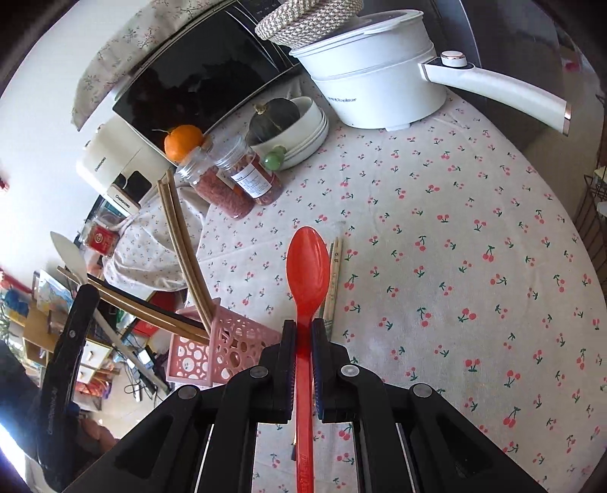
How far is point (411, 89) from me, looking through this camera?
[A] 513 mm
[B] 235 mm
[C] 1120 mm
B
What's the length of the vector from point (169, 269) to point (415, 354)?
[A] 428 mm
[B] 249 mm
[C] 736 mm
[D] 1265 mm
C
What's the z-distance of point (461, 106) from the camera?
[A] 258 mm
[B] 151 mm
A
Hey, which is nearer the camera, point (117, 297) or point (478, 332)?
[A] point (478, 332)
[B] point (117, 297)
A
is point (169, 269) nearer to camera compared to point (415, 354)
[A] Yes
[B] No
B
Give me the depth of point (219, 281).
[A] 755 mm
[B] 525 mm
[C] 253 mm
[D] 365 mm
D
